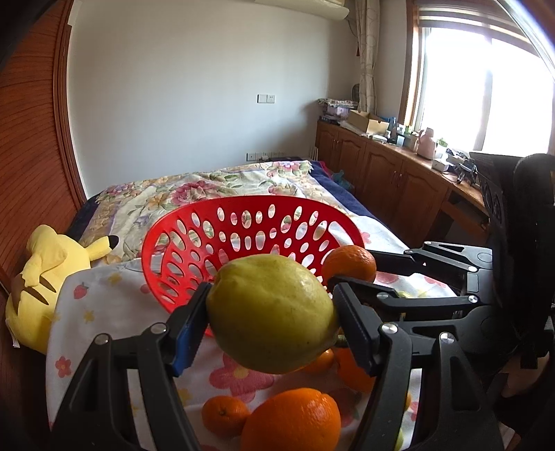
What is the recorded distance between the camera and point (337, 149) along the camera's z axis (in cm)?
190.5

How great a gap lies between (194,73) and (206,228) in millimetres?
1861

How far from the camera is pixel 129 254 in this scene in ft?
2.188

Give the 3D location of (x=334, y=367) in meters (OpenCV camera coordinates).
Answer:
(0.067, 0.159, 0.202)

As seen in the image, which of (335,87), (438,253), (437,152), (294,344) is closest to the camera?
(294,344)

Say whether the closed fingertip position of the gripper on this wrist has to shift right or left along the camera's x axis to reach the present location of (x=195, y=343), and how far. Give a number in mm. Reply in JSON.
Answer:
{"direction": "left", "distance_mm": 35}

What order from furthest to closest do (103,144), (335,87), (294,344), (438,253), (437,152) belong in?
1. (335,87)
2. (103,144)
3. (437,152)
4. (438,253)
5. (294,344)

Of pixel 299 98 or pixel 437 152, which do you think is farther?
pixel 299 98

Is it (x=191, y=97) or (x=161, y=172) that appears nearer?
(x=191, y=97)

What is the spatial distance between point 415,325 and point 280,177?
1.241m

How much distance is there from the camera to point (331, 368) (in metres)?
0.202

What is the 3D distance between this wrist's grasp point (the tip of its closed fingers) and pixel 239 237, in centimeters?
21.0

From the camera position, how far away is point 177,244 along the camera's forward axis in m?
0.262

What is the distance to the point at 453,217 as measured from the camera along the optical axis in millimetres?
942

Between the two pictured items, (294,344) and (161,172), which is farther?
(161,172)

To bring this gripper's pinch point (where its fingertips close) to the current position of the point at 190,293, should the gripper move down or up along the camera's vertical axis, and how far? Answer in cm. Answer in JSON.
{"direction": "down", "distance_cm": 4.3}

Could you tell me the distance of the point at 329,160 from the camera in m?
2.069

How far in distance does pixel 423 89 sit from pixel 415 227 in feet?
4.285

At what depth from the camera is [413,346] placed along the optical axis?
6.3 centimetres

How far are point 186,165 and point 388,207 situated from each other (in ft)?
6.129

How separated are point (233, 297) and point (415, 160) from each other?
58.82 inches

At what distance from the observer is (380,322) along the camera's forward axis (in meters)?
0.077

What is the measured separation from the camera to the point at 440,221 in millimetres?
1112

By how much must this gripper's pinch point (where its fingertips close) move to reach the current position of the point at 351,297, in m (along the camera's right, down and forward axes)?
(0.037, -0.001, -0.034)

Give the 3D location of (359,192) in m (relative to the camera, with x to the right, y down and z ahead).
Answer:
(0.735, -0.329, 1.754)

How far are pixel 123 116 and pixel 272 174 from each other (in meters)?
1.530

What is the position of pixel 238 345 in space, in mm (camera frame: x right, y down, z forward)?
(-16, 49, 80)
